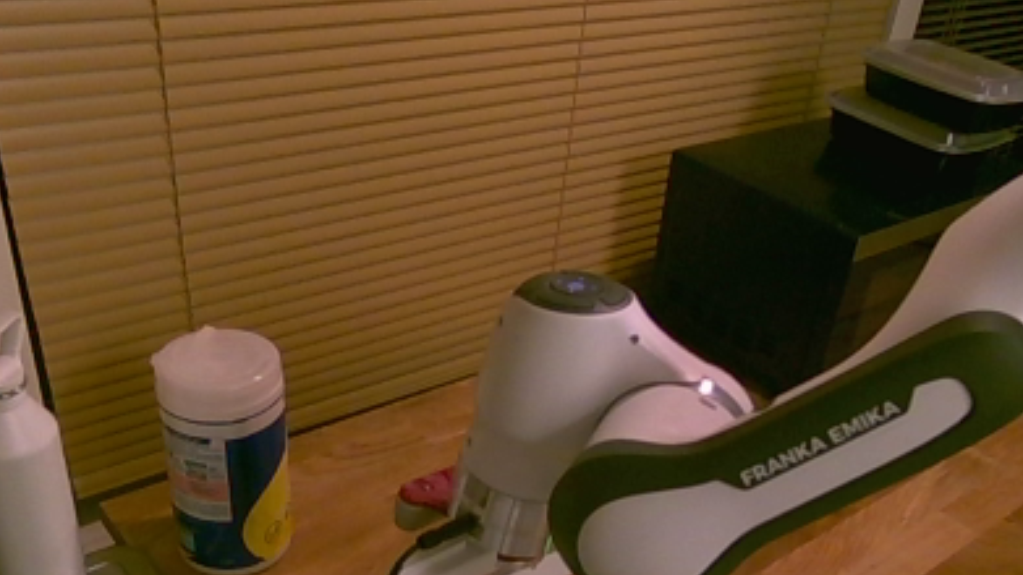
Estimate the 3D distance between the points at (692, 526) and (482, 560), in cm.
18.8
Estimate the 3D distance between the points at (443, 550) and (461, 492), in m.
0.04
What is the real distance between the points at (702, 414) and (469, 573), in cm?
18.8
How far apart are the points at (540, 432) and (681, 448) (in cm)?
11.4
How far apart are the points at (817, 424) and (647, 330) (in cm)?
14.3
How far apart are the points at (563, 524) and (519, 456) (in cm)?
8.8
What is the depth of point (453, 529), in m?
0.66
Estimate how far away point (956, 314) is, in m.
0.49
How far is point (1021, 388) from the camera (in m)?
0.48
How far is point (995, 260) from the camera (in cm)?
49.3
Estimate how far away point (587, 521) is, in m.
0.54
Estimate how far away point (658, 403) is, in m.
0.59
